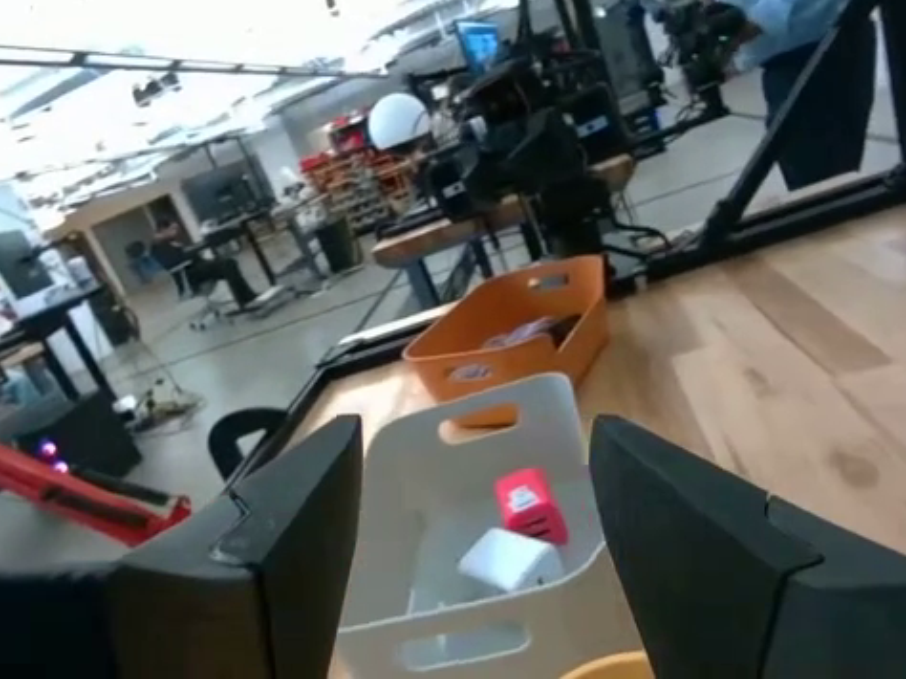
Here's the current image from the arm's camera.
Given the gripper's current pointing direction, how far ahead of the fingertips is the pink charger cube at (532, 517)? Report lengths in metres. 0.213 metres
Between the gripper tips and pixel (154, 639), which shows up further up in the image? The gripper tips
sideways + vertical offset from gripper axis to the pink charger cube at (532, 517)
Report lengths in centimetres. Right 4.8 centimetres, down 16.9 centimetres
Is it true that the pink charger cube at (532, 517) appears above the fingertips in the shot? No
